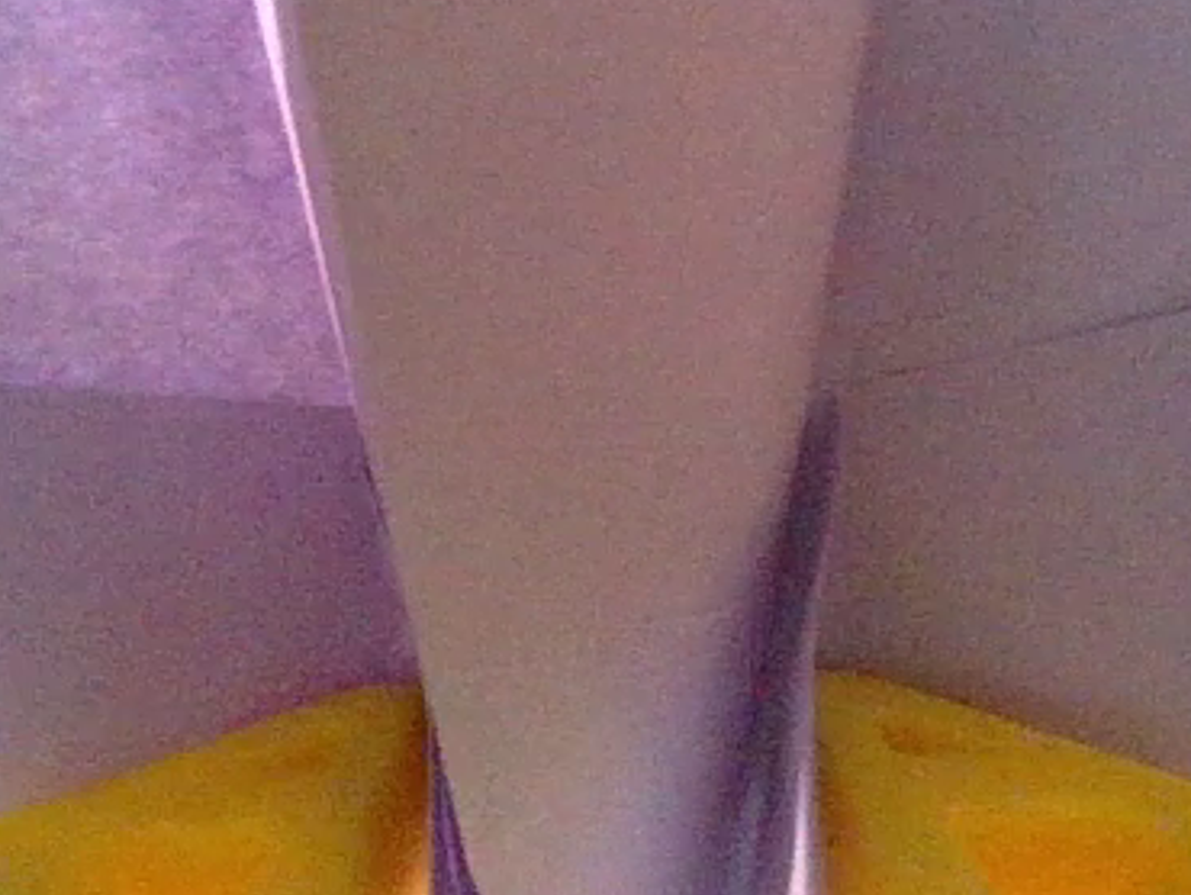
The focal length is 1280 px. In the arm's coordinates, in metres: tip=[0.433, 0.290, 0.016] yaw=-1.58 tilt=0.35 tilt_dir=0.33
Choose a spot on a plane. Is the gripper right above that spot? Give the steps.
Plane: pixel (577, 72)
Where the gripper would land: (604, 741)
Gap right in the picture ≈ 0.002 m
Gap up in the picture ≈ 0.049 m
Picture right, in the arm's axes = (cos(yaw), sin(yaw)) = (cos(-1.58), sin(-1.58)) = (-0.009, -1.000)
Picture up, in the arm's axes = (-sin(yaw), cos(yaw)) = (1.000, -0.009)
Move = gap right × picture right + gap up × picture up = 0.002 × (-0.009, -1.000) + 0.049 × (1.000, -0.009) = (0.049, -0.002) m
New position = tip + move = (0.433, 0.290) + (0.049, -0.002) = (0.482, 0.288) m
Distance to move = √(0.049² + (-0.002)²) = 0.049 m
Lined up (within 0.02 m)? 0.049 ≥ 0.02, so no
